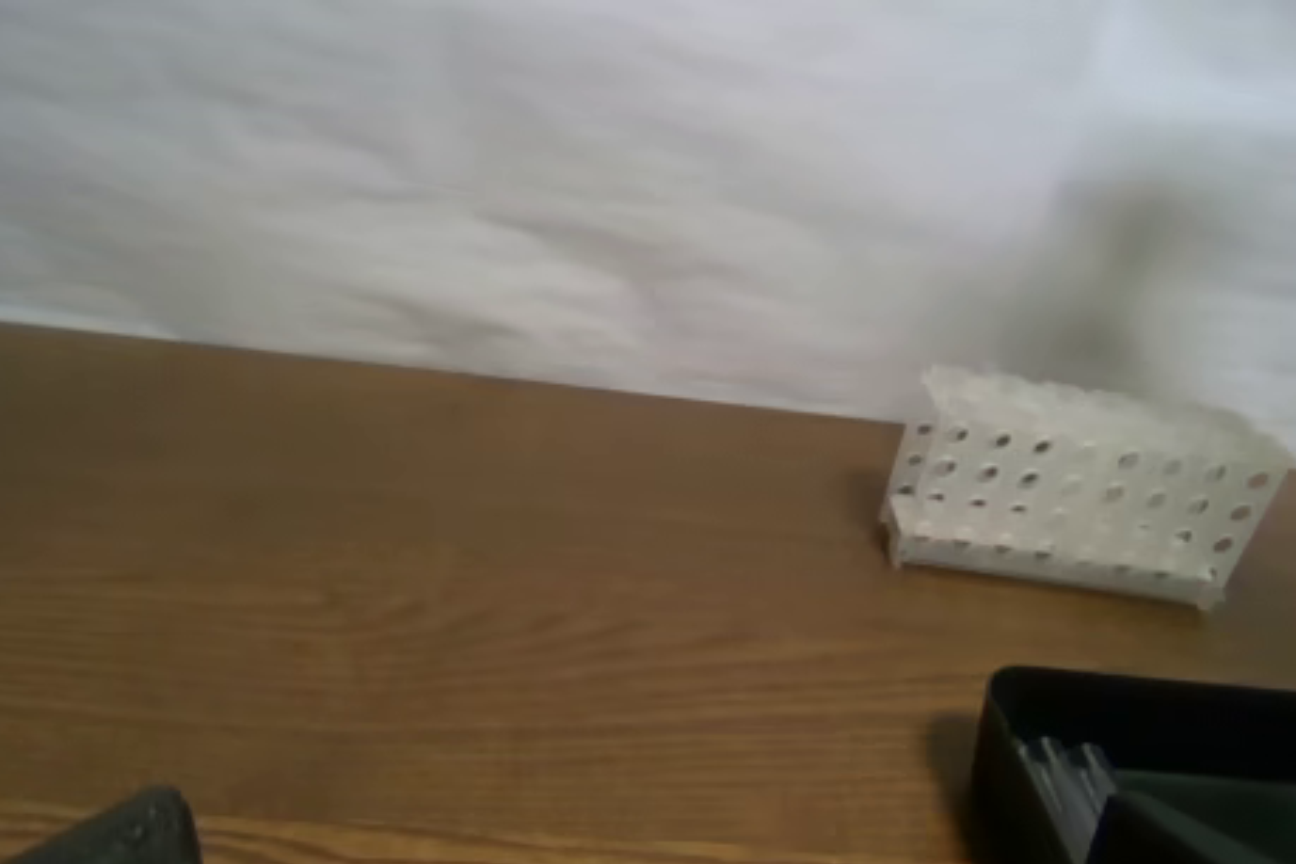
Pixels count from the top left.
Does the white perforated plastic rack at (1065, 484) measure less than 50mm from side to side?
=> No
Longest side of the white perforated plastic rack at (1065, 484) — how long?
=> Approx. 191mm
